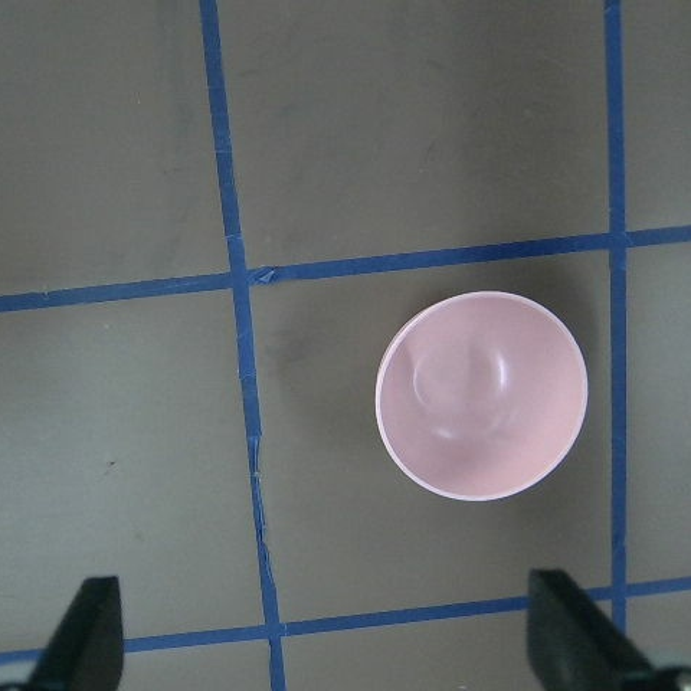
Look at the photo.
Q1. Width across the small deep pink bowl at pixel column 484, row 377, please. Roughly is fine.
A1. 124 millimeters

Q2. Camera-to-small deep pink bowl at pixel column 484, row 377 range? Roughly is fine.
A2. 424 millimeters

